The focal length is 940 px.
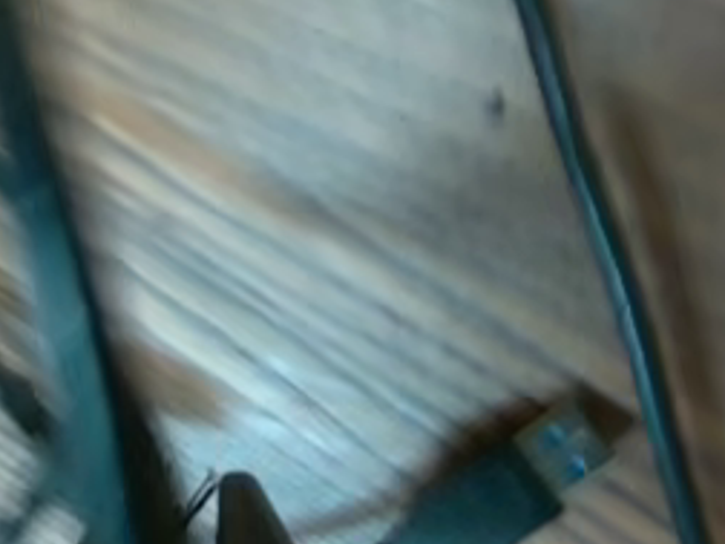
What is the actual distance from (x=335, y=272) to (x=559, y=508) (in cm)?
5.5

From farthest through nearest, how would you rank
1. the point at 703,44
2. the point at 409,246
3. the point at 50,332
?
the point at 50,332, the point at 409,246, the point at 703,44

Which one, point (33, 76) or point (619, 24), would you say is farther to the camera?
point (33, 76)

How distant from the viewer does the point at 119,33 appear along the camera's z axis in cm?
16.0

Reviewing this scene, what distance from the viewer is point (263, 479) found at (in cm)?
18.9

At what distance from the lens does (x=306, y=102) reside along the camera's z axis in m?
0.157

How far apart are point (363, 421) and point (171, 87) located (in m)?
0.071

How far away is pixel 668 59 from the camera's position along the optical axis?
5.59 inches

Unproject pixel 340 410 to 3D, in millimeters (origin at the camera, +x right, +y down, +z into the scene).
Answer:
(-5, 25, 179)

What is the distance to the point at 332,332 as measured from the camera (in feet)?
0.567

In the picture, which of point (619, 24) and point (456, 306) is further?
point (456, 306)

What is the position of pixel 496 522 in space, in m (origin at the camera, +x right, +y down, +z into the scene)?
(0.022, 0.044, 0.176)

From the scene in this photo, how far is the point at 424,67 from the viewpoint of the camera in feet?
0.494

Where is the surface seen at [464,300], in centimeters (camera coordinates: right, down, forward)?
(1.6, 0.4, 16.4)

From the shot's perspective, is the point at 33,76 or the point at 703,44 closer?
the point at 703,44

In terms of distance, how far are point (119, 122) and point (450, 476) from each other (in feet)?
0.290

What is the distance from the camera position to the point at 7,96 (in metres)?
0.171

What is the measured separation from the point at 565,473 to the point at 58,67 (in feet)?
0.377

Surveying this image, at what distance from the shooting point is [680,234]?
0.152 metres

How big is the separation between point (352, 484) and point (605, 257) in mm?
66

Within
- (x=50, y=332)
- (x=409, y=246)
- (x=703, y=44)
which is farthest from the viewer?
(x=50, y=332)

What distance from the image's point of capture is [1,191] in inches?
7.07

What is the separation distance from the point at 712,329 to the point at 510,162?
0.130 feet
